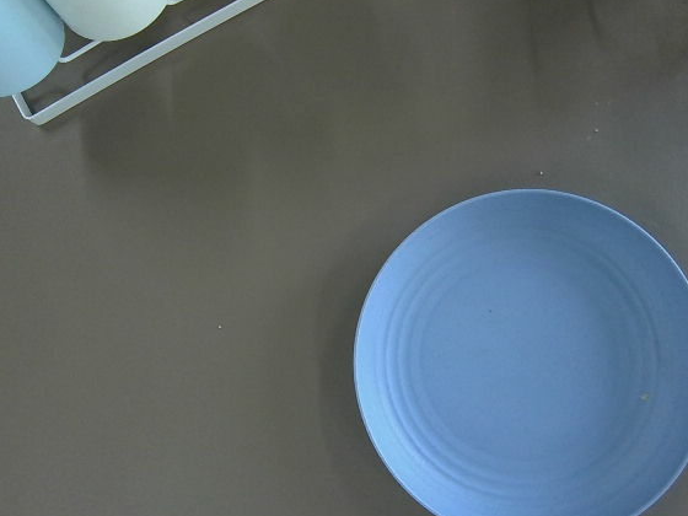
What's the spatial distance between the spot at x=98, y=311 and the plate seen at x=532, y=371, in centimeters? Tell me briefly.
About 30.8 cm apart.

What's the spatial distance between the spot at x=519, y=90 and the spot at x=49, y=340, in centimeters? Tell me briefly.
About 38.3 cm apart.

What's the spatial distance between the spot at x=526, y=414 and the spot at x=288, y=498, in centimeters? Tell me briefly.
About 17.2 cm apart.

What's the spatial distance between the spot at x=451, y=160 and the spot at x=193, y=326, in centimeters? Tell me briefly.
About 21.9 cm apart.

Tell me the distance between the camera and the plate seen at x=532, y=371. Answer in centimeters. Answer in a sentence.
The depth is 38.7 cm.

